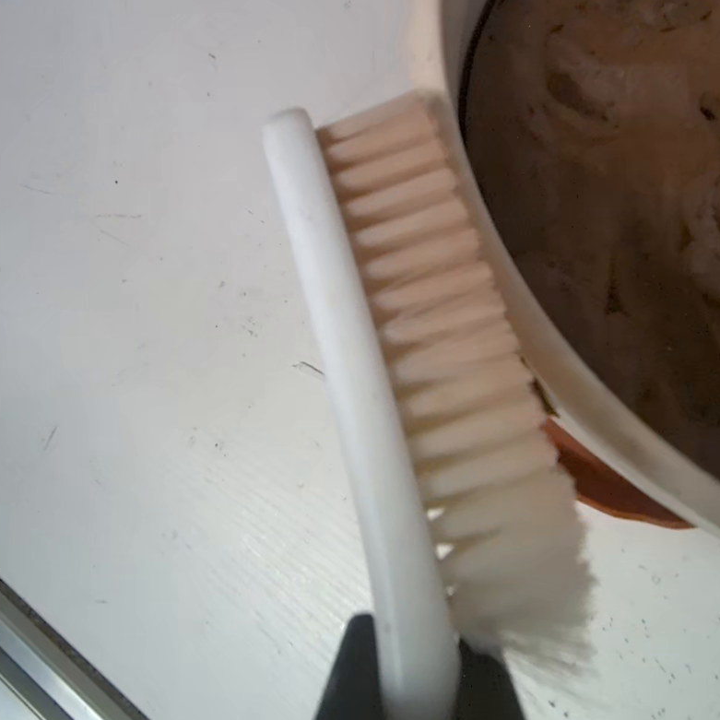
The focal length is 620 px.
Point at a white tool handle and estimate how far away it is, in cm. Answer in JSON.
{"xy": [417, 637], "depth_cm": 7.7}
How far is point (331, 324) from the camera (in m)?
0.09
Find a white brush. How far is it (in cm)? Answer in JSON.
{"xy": [459, 483], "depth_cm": 8.9}
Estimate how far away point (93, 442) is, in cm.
29.3
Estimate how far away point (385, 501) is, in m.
0.08
